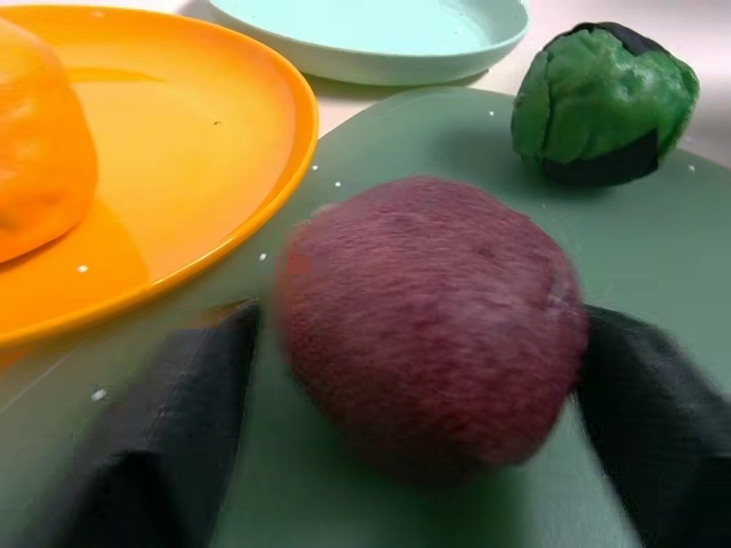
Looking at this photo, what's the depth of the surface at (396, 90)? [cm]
22.7 cm.
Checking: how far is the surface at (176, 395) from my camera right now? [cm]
6.4 cm.
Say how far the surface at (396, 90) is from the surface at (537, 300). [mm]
181 mm.
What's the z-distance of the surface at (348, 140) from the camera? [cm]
18.9 cm.
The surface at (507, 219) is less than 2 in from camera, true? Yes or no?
No.
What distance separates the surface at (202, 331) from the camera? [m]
0.080 m.
